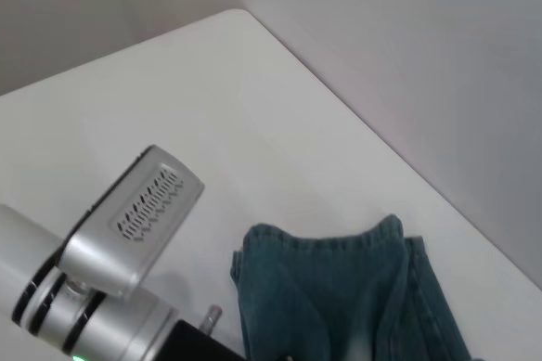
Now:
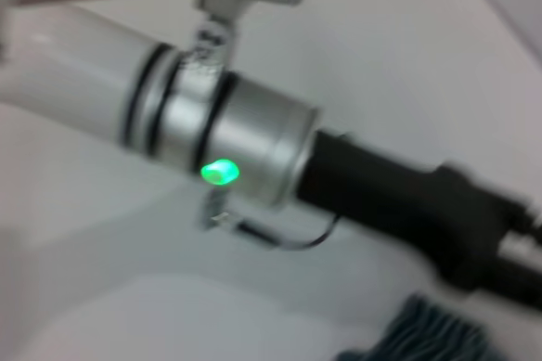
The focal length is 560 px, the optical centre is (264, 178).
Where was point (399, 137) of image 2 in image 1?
[224, 160]
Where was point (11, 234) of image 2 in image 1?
out of view
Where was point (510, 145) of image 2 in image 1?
[301, 144]
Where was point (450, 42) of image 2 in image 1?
[248, 77]
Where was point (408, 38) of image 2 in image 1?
[217, 82]
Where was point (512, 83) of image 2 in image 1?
[296, 98]
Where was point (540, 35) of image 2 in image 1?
[306, 58]
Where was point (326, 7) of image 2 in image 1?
[150, 73]
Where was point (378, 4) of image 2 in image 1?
[189, 60]
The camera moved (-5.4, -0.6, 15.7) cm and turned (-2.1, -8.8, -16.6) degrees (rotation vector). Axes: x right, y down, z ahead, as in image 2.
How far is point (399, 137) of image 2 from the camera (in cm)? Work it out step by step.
Match in image 1: (224, 160)
Lens distortion: small
Corrected for the turn = (224, 160) rotated by (2.1, 8.8, 16.6) degrees = (319, 141)
Shift in x = 319 − 399 = -80 px
Pixels from centre = 319 − 264 = 55 px
Depth = (focal length × move right − pixels from centre × move ahead) / shift = (560 × (-5.4) − 55 × 15.7) / (-80) = (-3024 − 863.5) / (-80) = -3887.5 / (-80) = 48.6 cm
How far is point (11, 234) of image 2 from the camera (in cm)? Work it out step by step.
Match in image 1: out of view, so can't triangulate
Depth ≈ 43.5 cm
